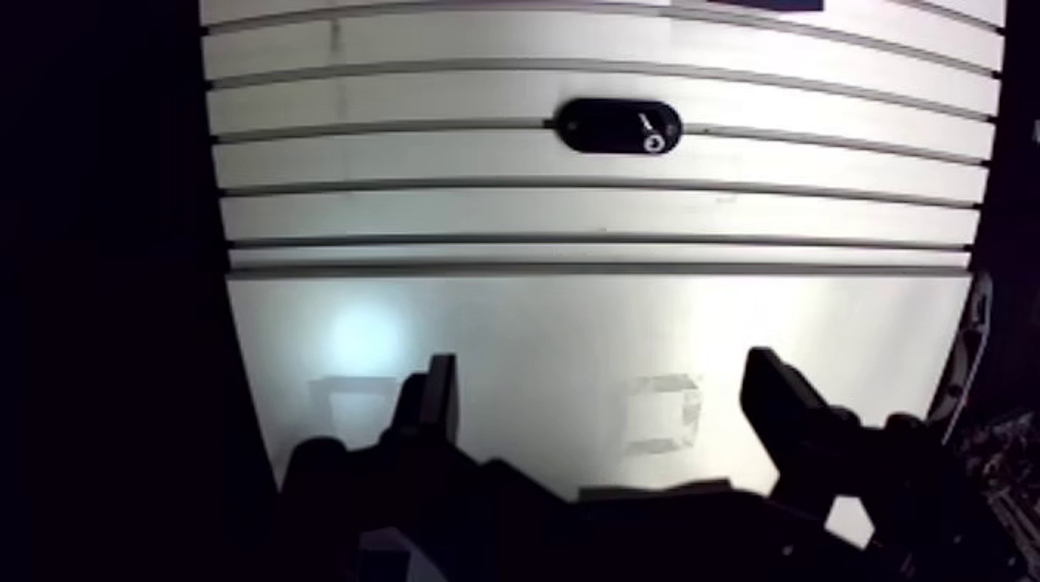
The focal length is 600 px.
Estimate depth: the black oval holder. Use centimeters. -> Roughly 46.2 centimetres.
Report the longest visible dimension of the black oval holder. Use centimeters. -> Roughly 11.7 centimetres.
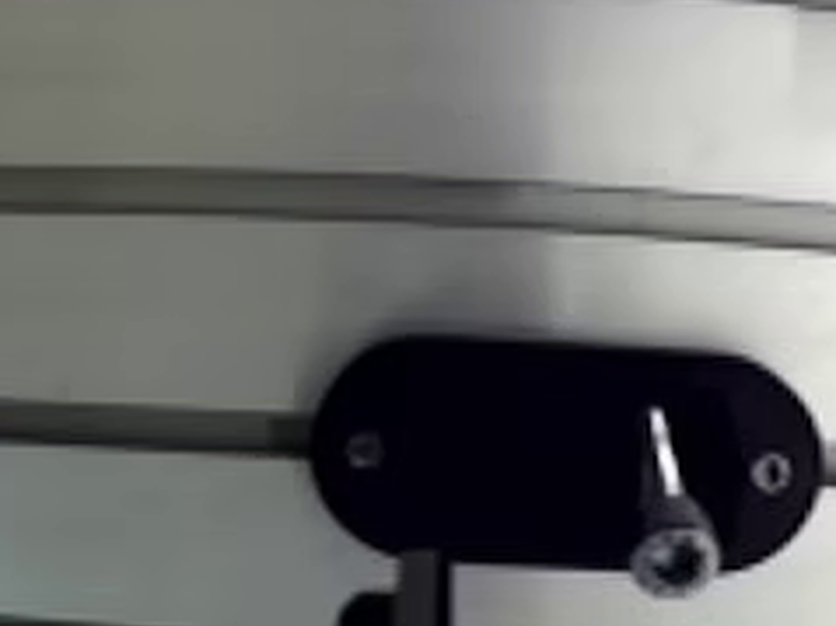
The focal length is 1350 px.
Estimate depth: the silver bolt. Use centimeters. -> Roughly 23.0 centimetres.
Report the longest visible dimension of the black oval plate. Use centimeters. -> Roughly 10.5 centimetres.
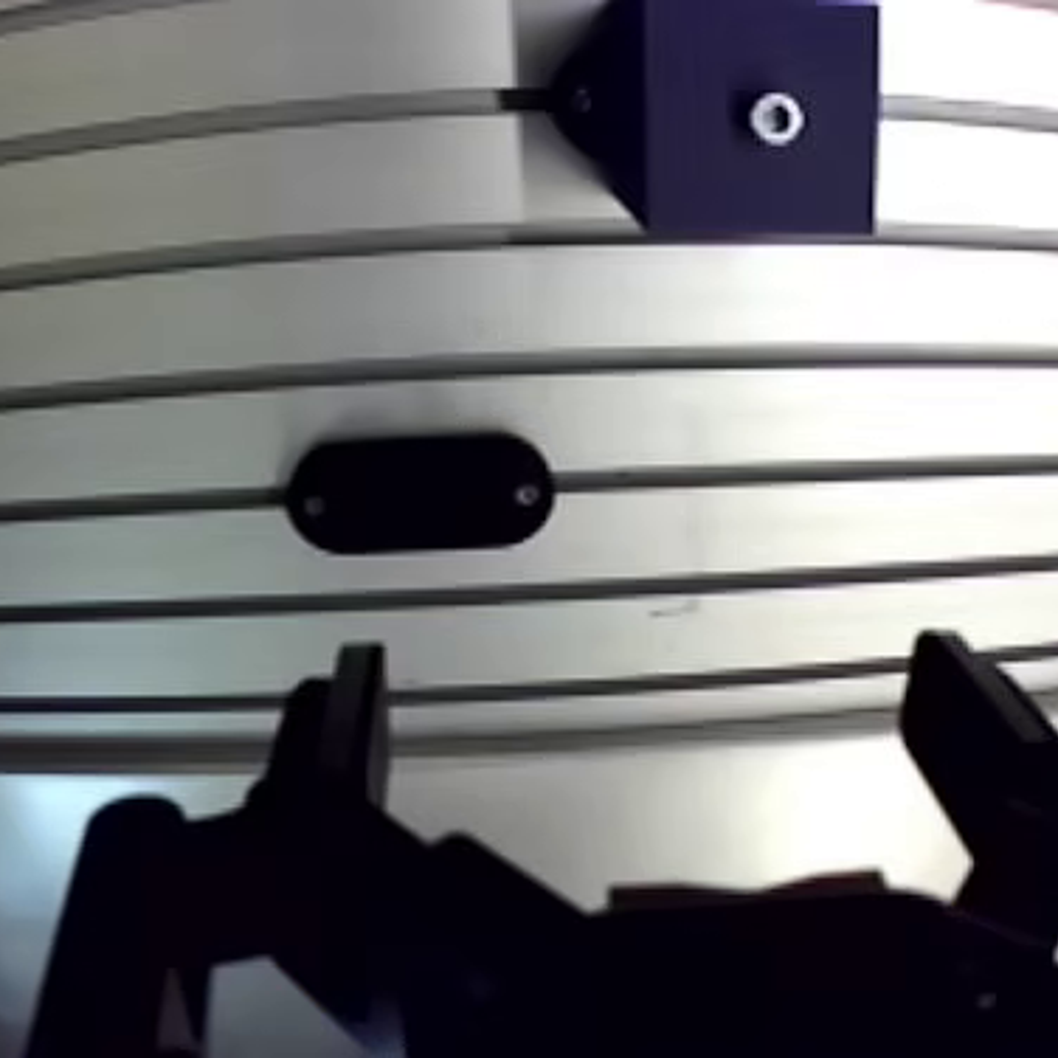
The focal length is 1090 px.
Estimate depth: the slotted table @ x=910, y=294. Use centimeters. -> Roughly 39.0 centimetres.
